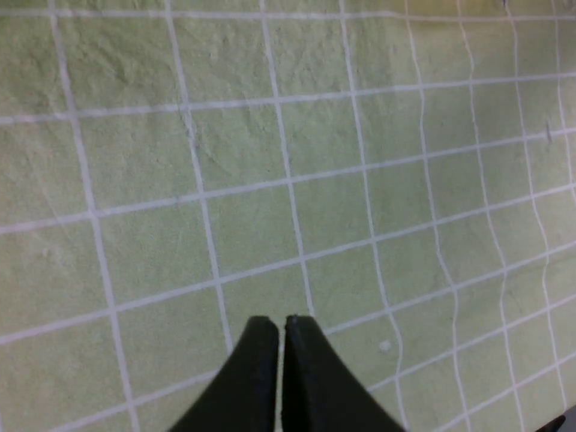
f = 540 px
The distance from the camera to the spot at <389, 370> minus the distance to the spot at <41, 274> comes out to 9.5 centimetres.
The distance from the camera to the spot at <519, 29> minus the distance to the spot at <27, 88> comes out to 16.7 centimetres.
The distance from the camera to the spot at <572, 230> minus the distance to the spot at <160, 295> comes out to 16.4 centimetres.
The depth of the spot at <563, 133> is 39.4 centimetres.
In the real scene, the spot at <27, 88> and the spot at <519, 29> are separated by 31.3 centimetres, point to point.
